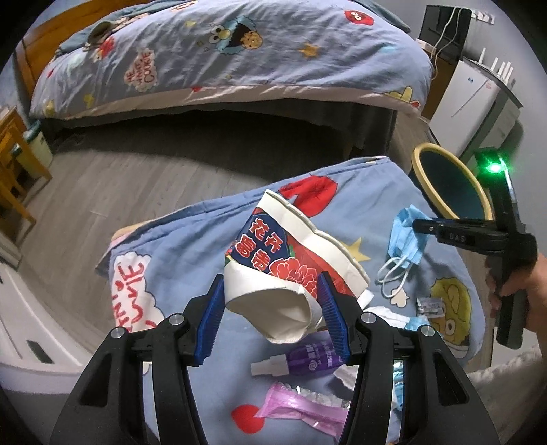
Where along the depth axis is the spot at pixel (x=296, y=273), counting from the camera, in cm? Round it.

12

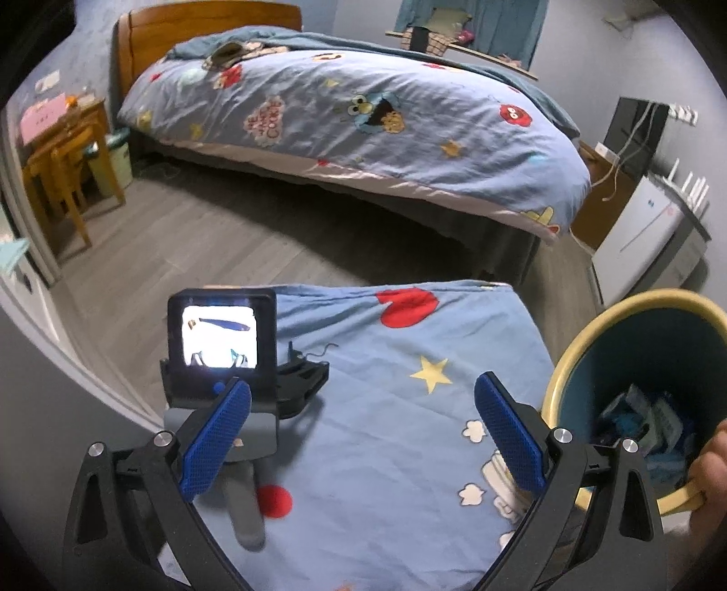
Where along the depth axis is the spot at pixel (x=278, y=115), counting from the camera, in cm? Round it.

63

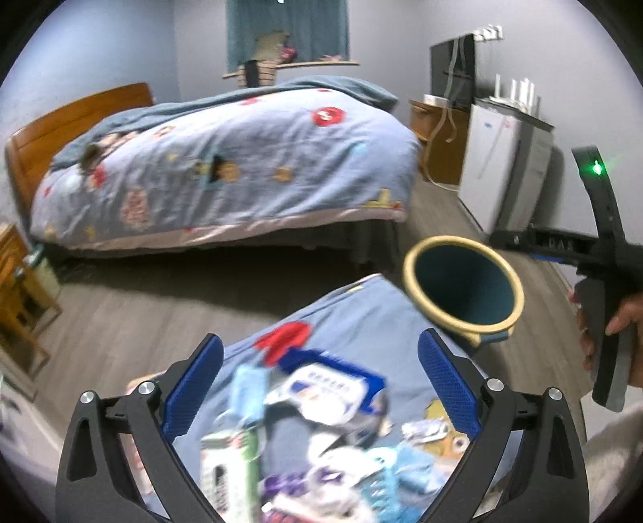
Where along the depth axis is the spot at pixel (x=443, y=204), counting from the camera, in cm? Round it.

118

